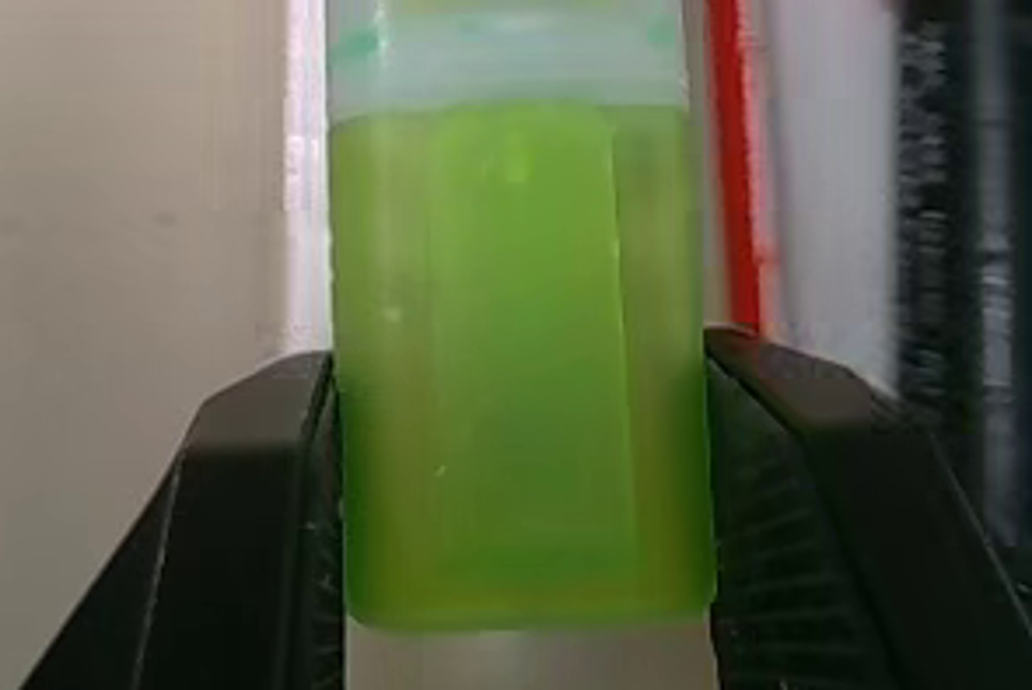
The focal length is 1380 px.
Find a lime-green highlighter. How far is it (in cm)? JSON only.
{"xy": [512, 176], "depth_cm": 9.0}
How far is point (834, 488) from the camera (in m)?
0.071
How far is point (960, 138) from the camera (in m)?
0.135
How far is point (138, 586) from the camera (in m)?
0.069
